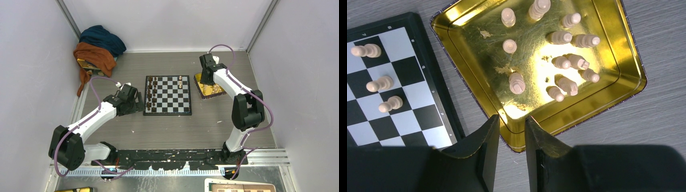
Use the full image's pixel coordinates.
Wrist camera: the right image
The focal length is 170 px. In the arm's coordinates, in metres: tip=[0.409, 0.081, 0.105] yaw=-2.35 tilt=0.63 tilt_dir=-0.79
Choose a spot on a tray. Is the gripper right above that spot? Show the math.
Tray: pixel (607, 96)
Spot straight below the gripper: (511, 95)
Gap right in the picture: about 0.118 m
Gap up in the picture: about 0.004 m
Picture right, in the arm's axes = (cos(yaw), sin(yaw)) = (cos(-2.35), sin(-2.35)) = (-0.703, -0.711)
Picture up, in the arm's axes = (-sin(yaw), cos(yaw)) = (0.711, -0.703)
Move = gap right * picture right + gap up * picture up = 0.118 * (-0.703, -0.711) + 0.004 * (0.711, -0.703) = (-0.080, -0.087) m
Goal = tip + move = (0.409, 0.081) + (-0.080, -0.087) = (0.329, -0.006) m
Distance to move = sqrt((-0.080)^2 + (-0.087)^2) = 0.118 m
Lined up (within 0.02 m)? 0.118 >= 0.02, so no
